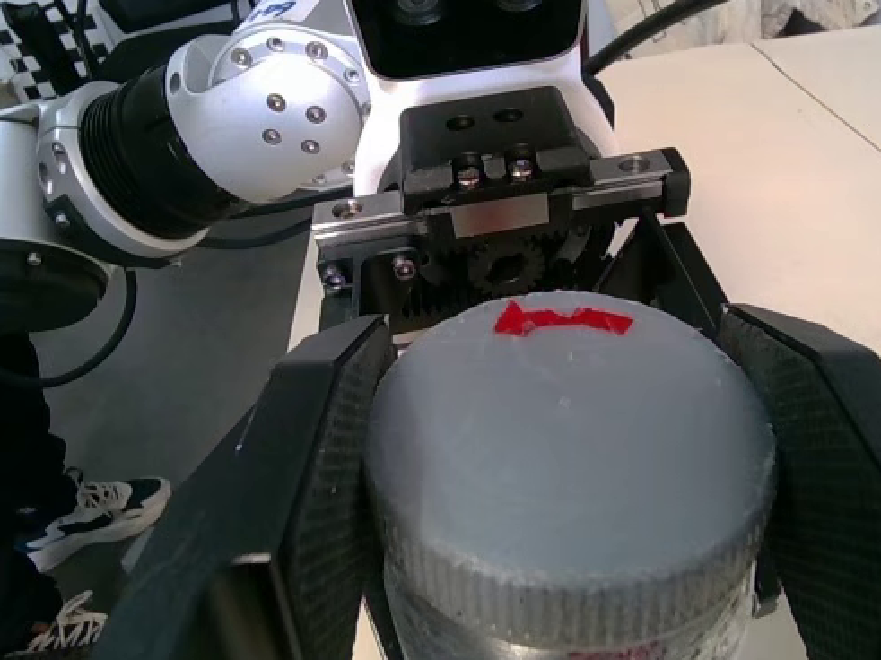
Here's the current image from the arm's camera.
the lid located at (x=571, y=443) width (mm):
43
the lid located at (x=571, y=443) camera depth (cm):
7.6
